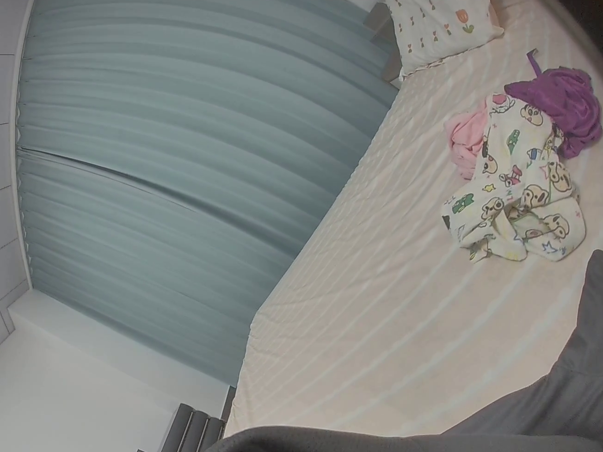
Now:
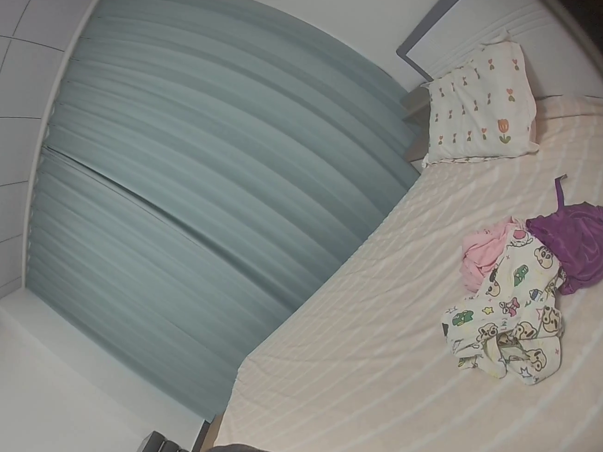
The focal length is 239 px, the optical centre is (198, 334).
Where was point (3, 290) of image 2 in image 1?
[13, 296]
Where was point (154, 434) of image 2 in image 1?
[182, 406]
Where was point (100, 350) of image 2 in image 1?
[116, 334]
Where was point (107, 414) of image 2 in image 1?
[134, 395]
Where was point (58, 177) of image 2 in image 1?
[39, 174]
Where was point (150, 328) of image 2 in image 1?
[160, 302]
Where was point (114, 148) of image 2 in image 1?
[86, 131]
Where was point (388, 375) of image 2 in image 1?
[395, 289]
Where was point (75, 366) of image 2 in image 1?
[94, 354]
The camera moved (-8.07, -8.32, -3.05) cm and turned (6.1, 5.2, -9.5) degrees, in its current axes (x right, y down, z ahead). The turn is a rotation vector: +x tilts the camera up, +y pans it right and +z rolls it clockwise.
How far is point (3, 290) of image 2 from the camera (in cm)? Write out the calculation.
Match in image 1: (13, 296)
Lens distortion: too large to triangulate
Depth by eye ≈ 237.8 cm
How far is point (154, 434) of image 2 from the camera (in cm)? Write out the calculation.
Match in image 1: (182, 406)
Lens distortion: small
With the camera's turn undone = (182, 406) rotated by (-6.1, -5.2, 9.5) degrees = (145, 430)
Parallax in x = 145 − 154 = -9 px, too small to triangulate
Depth by eye ≈ 244.4 cm
